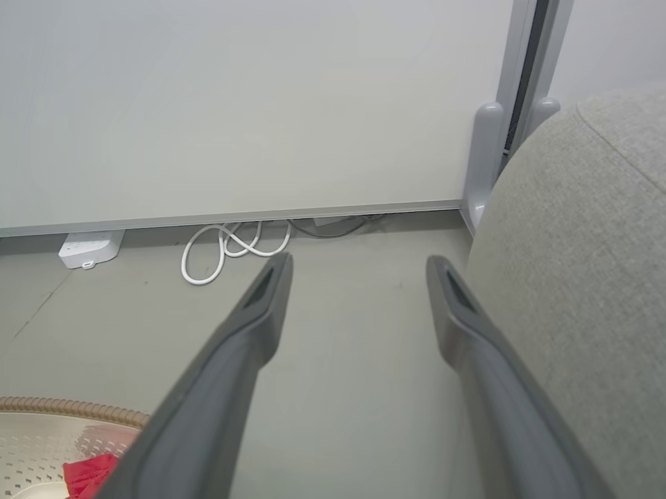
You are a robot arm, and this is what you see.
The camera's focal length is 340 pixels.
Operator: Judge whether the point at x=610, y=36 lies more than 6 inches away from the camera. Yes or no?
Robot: Yes
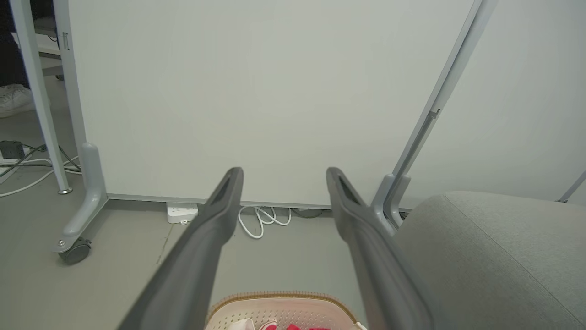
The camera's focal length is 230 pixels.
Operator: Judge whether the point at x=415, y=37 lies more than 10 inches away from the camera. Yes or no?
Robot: Yes
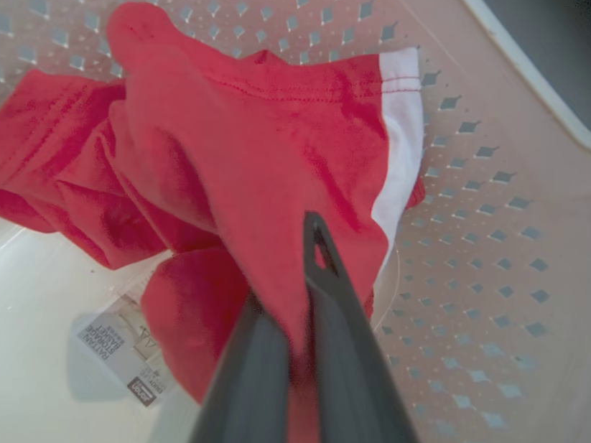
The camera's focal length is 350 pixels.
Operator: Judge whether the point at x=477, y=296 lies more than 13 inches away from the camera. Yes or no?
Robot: No
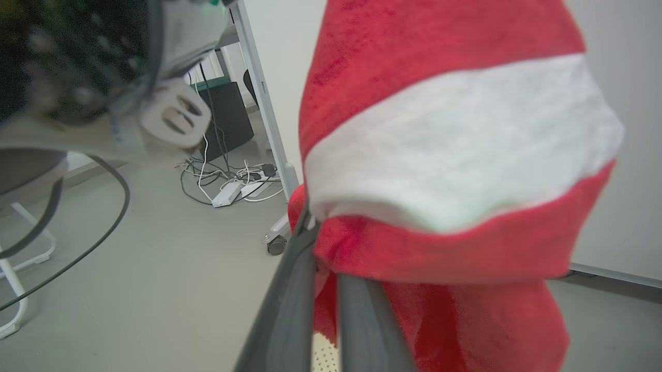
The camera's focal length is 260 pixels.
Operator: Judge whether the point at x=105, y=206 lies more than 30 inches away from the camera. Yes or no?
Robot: Yes
